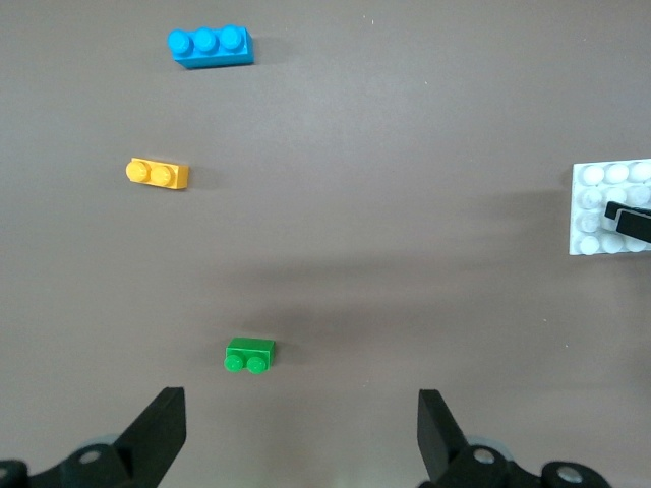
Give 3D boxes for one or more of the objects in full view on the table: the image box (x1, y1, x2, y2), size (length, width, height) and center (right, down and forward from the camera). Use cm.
1. blue toy brick: [168, 25, 254, 69]; [9.7, 3.5, 5.3]; [-13.8, -24.4, 49.6] cm
2. yellow toy brick: [126, 159, 189, 189]; [6.3, 3.1, 5.2]; [-22.0, -9.4, 52.5] cm
3. green toy brick: [224, 338, 275, 374]; [6.4, 3.1, 4.9]; [-10.7, 15.8, 56.8] cm

